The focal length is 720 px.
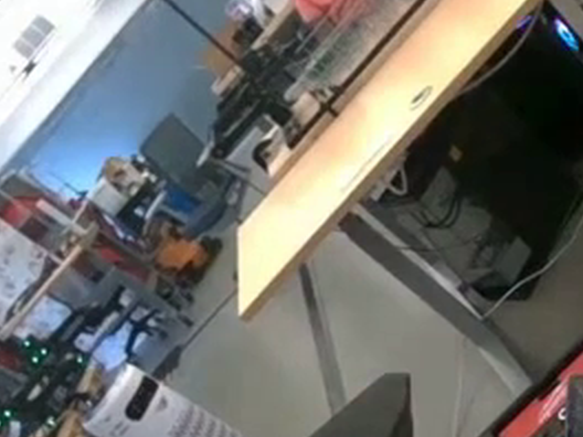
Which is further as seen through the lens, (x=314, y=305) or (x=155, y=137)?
(x=155, y=137)

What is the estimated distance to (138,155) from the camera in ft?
15.721

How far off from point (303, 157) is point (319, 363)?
1.291 meters

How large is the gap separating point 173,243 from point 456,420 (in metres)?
3.184

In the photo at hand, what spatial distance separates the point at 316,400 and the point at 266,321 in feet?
4.178

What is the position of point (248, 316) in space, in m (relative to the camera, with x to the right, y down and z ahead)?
(-0.095, 0.234, 1.724)

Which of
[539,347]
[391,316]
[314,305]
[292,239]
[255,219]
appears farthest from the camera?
[314,305]

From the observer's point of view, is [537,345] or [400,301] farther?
[400,301]

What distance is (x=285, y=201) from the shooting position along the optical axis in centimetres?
209.8

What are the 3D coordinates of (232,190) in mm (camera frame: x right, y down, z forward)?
(-361, -174, 4909)

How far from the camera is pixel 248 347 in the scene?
13.824 ft

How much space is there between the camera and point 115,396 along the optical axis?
5.247ft

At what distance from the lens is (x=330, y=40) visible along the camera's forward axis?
2709 millimetres

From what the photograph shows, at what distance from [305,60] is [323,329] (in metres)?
1.343

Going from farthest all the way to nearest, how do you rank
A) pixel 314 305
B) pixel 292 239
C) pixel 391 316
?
pixel 314 305 → pixel 391 316 → pixel 292 239

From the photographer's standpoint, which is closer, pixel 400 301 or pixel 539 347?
pixel 539 347

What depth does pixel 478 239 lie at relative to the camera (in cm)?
226.4

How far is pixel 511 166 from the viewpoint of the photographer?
2.262m

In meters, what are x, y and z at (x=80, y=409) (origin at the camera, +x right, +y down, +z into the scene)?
(-0.801, 0.746, 2.908)

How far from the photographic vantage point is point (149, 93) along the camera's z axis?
4.666 m

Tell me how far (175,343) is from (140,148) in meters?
1.389

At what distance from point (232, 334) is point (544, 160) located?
2749mm

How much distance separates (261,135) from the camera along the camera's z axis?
111.31 inches
